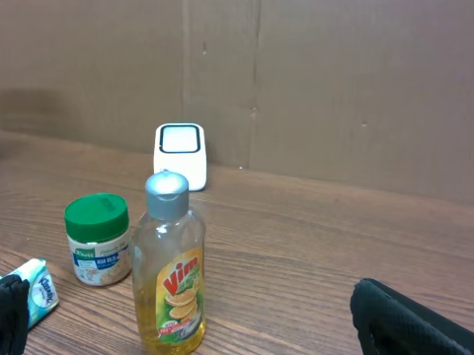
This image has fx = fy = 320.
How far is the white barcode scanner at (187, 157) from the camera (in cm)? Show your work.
Physical span ≈ 8.8 cm
Opposite edges: (154, 157), (205, 157)
Span in pixels = 205 − 154 = 51 px
Depth = focal length × physical span ÷ span in pixels = 320 × 8.8 ÷ 51 = 55.2 cm
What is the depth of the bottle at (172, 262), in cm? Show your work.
Physical span ≈ 5.4 cm
Opposite edges: (132, 262), (202, 262)
Span in pixels = 202 − 132 = 70 px
Depth = focal length × physical span ÷ span in pixels = 320 × 5.4 ÷ 70 = 24.7 cm
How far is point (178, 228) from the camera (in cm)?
22.8
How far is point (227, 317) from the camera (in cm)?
31.6
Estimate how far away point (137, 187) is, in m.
0.577
